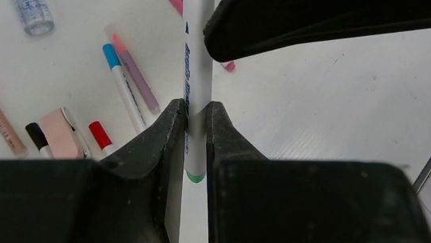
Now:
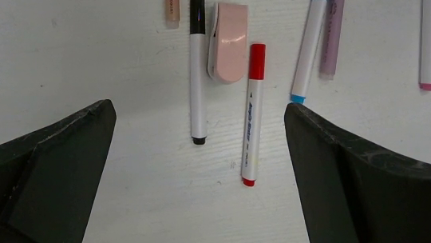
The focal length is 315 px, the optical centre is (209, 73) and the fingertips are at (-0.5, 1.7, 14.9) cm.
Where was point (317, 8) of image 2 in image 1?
[116, 73]
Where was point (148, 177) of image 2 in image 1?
out of view
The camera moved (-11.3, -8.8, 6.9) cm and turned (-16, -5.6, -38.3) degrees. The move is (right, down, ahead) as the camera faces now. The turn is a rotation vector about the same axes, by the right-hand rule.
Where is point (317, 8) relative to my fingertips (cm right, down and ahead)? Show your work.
Match in image 1: (116, 73)
Lens distortion: small
With the camera's turn undone = (116, 73) rotated by (16, 5.6, 38.3) degrees = (192, -61)
Parallax in x = 192 - 317 = -125 px
Pixels from centre = 192 - 209 = -17 px
Depth = (focal length · move right - pixels from centre · move ahead) / parallax = (315 · (-11.3) - (-17) · 6.9) / (-125) = (-3559.5 - (-117.3)) / (-125) = -3442.2 / (-125) = 27.5 cm
Right of the camera = (x - centre x) · depth / focal length = (317 - 209) · 27.5 / 315 = 9.4 cm
Down from the camera = (y - centre y) · depth / focal length = (8 - 73) · 27.5 / 315 = -5.7 cm
Offset = (right, down, depth) - fingertips = (9.4, -5.7, 27.5) - (-0.5, 1.7, 14.9) = (9.9, -7.4, 12.6) cm
Would closing now pinch that exact spot? no
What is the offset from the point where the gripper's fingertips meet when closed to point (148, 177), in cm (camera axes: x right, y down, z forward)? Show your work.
Match in image 1: out of view, so can't triangulate
Depth ≈ 26.8 cm
Right of the camera = (x - centre x) · depth / focal length = (148 - 209) · 26.8 / 315 = -5.2 cm
Down from the camera = (y - centre y) · depth / focal length = (177 - 73) · 26.8 / 315 = 8.8 cm
Offset = (right, down, depth) - fingertips = (-5.2, 8.8, 26.8) - (-0.5, 1.7, 14.9) = (-4.7, 7.1, 11.9) cm
Would closing now pinch that exact spot? no
